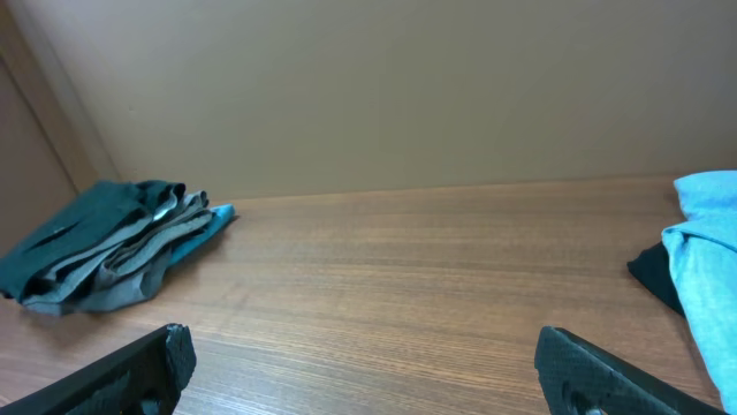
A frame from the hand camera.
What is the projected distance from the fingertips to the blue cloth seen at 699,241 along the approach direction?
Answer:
218 mm
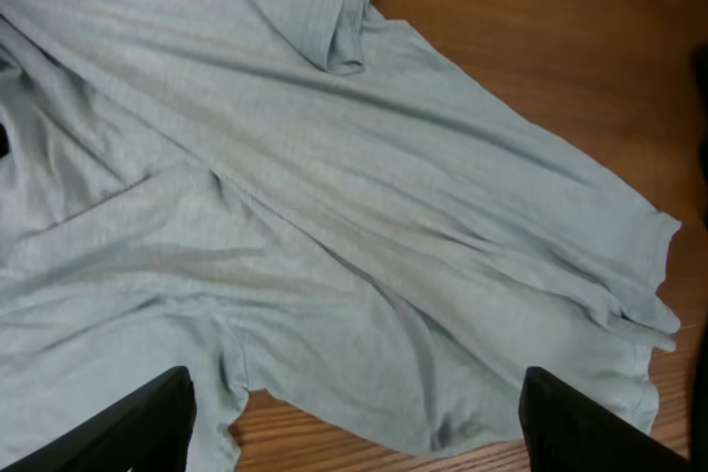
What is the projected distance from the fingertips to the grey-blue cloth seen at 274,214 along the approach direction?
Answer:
212 mm
